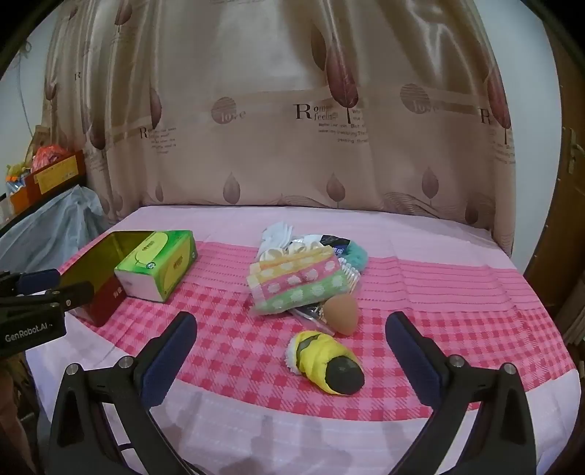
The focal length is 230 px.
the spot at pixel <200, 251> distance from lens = 43 centimeters
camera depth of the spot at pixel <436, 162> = 46 centimeters
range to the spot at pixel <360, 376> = 20 centimeters
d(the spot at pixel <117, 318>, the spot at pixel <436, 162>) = 75 centimeters
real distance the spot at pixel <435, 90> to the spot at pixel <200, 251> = 66 centimeters
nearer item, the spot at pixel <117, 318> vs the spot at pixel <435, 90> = The spot at pixel <117, 318>
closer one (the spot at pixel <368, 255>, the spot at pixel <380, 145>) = The spot at pixel <368, 255>
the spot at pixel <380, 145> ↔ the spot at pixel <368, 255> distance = 27 centimeters
